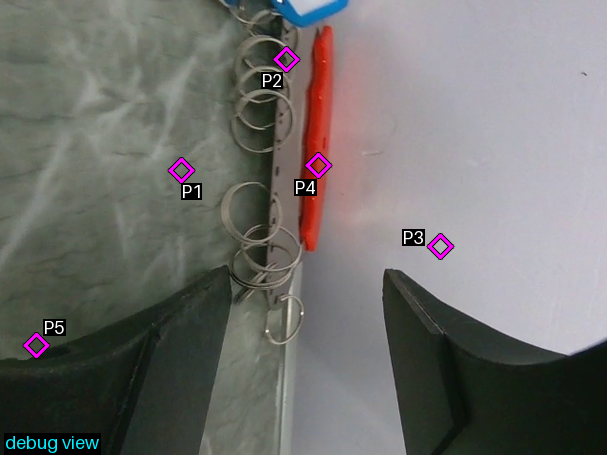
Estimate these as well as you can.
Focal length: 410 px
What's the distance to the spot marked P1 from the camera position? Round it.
13 cm
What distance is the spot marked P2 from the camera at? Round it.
16 cm
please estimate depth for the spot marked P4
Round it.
21 cm
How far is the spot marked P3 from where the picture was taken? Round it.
20 cm
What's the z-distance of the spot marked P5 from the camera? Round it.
10 cm
